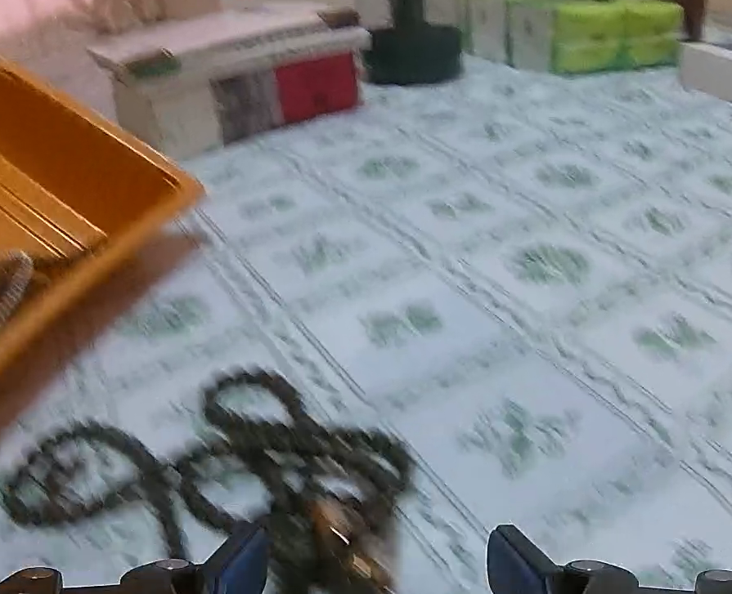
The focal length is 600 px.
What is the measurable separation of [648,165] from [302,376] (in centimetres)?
33.9

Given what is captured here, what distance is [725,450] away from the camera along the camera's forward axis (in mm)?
212

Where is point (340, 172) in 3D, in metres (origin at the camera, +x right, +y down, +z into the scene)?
(-0.019, -0.095, 0.461)

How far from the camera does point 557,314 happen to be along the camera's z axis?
29.4 cm

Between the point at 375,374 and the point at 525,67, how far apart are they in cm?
58.2

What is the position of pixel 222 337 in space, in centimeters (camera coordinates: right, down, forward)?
(-7.2, 1.9, 30.1)

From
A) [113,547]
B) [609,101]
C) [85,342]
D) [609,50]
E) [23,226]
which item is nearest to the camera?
[113,547]

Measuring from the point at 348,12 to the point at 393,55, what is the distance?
95mm

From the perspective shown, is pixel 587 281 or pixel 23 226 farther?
pixel 23 226

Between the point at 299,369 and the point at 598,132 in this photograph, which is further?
the point at 598,132

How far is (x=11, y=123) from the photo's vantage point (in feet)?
1.273

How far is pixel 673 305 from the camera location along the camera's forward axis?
29.3 cm

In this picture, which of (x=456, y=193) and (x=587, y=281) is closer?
(x=587, y=281)

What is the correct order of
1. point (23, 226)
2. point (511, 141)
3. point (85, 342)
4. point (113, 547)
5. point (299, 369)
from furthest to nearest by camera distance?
1. point (511, 141)
2. point (23, 226)
3. point (85, 342)
4. point (299, 369)
5. point (113, 547)

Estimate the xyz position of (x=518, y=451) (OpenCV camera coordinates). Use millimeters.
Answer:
(58, 58, 224)

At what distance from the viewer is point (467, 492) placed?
210mm

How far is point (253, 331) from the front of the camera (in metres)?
0.303

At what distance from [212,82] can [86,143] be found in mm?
178

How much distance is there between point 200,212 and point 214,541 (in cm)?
28.1

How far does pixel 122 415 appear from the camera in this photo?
259 millimetres

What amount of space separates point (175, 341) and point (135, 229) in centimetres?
7.6

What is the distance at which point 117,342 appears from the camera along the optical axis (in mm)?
307

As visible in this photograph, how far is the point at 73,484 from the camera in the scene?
224mm
